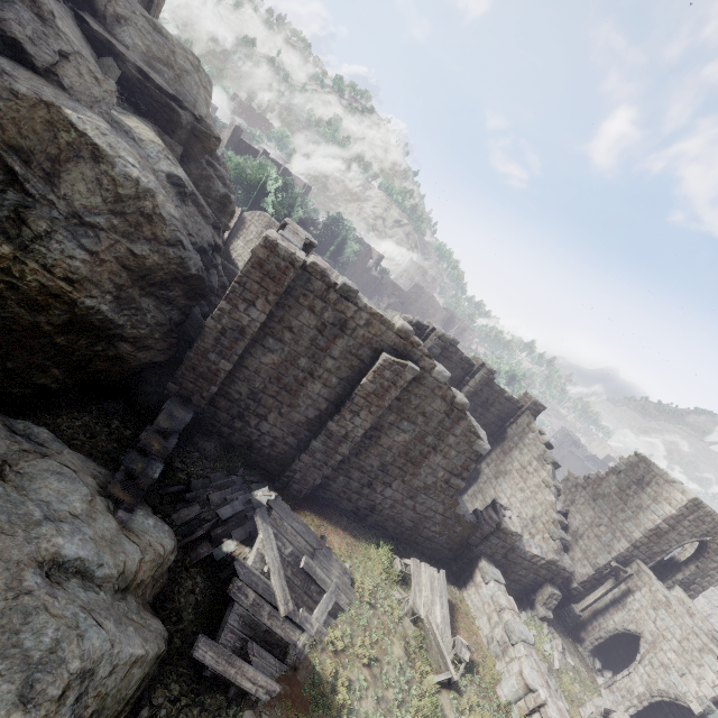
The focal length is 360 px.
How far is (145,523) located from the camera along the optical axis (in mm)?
7883

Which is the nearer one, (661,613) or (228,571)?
(228,571)

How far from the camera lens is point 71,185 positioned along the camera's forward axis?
838 cm

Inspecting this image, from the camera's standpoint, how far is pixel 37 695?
4.50 m

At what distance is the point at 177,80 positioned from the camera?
17484 mm

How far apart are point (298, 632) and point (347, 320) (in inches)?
335

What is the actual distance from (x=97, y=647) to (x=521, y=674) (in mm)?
12827

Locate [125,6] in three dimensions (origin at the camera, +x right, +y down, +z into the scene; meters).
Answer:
(-9.61, -14.50, 14.75)

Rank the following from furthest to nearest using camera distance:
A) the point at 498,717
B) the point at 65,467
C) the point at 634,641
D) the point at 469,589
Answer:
the point at 634,641
the point at 469,589
the point at 498,717
the point at 65,467

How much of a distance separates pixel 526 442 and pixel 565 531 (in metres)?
6.25

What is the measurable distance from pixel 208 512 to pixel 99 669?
508 cm

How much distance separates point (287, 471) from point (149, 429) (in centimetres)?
512

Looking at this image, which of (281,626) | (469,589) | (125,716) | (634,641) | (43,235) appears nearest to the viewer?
(125,716)

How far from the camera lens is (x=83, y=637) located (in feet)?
16.5

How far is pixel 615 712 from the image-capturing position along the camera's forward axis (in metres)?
14.1

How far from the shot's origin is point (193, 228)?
1362 cm

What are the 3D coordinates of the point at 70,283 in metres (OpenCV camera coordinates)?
(-6.75, -1.77, 8.39)

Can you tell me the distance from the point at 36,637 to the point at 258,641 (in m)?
4.67

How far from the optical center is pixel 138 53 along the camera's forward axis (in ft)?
50.0

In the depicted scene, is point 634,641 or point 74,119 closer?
point 74,119

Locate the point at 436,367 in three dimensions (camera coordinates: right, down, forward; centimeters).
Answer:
(269, 29, 1241)

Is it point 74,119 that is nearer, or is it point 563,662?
point 74,119

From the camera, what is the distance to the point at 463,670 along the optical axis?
466 inches
